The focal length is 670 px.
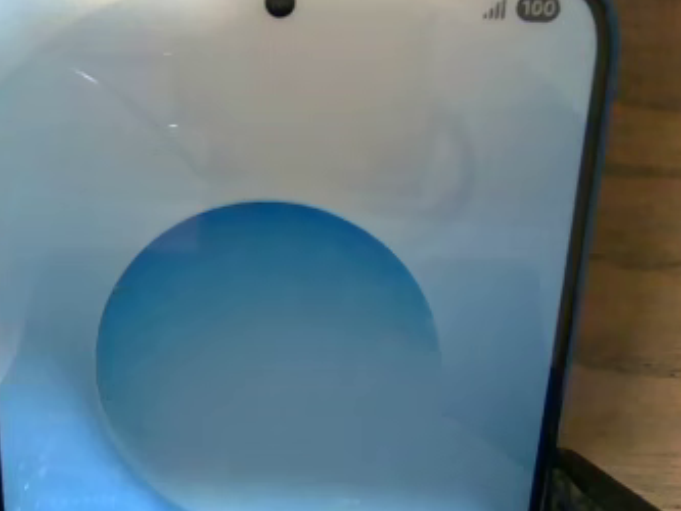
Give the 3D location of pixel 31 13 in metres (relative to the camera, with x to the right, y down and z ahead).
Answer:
(-0.033, -0.026, 0.068)

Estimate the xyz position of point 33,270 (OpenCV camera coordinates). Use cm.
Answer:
(-3.7, 0.2, 7.5)

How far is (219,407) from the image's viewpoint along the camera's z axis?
0.082 m

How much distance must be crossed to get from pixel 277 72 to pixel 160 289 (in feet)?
0.093

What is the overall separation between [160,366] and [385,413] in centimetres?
2.8

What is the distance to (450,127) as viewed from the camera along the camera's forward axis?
76mm

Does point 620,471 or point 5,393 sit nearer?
point 5,393

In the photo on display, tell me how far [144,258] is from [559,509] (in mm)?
58

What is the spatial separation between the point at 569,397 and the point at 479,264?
29mm

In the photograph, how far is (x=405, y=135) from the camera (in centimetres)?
7.6

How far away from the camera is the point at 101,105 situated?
7.1 centimetres

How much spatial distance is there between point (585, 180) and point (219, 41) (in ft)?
0.144

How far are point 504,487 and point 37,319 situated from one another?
0.063 m

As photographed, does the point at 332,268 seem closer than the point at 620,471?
Yes

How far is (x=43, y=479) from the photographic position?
0.269 ft

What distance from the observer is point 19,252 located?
7.4 cm

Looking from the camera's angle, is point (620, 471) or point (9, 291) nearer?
point (9, 291)

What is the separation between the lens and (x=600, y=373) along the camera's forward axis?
0.096 metres

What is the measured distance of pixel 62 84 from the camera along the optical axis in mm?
70

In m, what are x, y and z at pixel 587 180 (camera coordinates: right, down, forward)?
(0.028, -0.008, 0.080)

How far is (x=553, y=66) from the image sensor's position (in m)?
0.076
